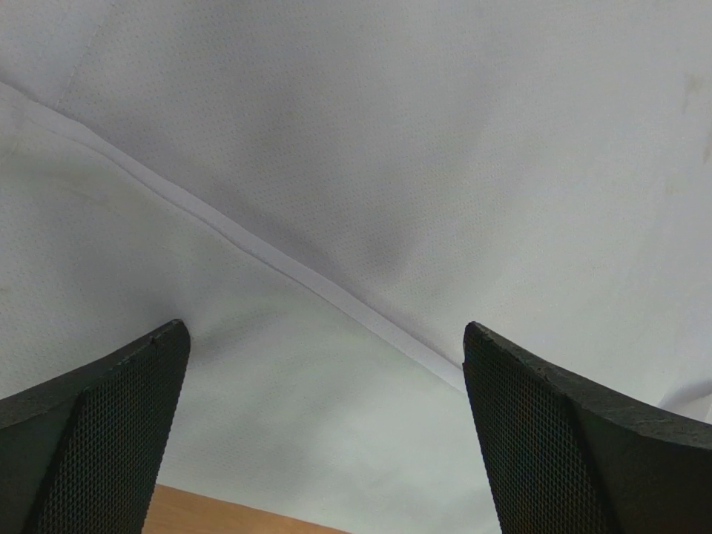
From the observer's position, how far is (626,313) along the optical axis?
0.251 metres

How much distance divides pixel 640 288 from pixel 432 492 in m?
0.145

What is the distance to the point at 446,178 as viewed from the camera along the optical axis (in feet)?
0.566

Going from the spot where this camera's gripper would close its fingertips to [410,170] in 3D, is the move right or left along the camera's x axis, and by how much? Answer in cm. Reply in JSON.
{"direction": "right", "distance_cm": 2.9}

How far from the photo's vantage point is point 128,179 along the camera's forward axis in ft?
0.418

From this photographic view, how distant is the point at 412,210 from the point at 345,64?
5.4 cm

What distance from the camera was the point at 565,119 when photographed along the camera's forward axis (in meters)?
0.186

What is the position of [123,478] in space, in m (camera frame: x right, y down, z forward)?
(-0.050, 0.045, 0.099)

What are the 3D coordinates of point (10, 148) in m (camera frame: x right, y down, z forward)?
(-0.085, -0.029, 0.113)

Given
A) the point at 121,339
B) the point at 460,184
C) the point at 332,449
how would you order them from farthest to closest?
1. the point at 332,449
2. the point at 460,184
3. the point at 121,339

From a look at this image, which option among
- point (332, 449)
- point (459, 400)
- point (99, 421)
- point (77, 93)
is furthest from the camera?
point (459, 400)

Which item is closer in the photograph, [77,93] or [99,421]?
[99,421]

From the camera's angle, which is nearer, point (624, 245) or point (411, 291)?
point (411, 291)

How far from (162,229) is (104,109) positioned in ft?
0.115

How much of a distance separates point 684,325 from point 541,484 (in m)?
0.236

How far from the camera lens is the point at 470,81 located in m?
0.163

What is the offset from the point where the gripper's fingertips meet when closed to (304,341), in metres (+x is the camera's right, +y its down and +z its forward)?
(-0.008, 0.006, 0.023)

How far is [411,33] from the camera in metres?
0.147

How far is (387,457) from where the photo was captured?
21.4cm

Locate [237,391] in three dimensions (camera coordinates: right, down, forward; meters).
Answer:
(-0.042, 0.044, 0.168)

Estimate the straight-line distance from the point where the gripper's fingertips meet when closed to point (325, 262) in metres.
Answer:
0.027

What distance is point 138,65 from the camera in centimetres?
11.9

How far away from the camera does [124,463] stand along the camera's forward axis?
0.100m

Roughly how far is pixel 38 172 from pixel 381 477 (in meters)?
0.181

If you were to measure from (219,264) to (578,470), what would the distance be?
0.109 m

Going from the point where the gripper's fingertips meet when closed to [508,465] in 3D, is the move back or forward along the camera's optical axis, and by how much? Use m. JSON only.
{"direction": "back", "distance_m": 0.037}

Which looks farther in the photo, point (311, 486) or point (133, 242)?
point (311, 486)
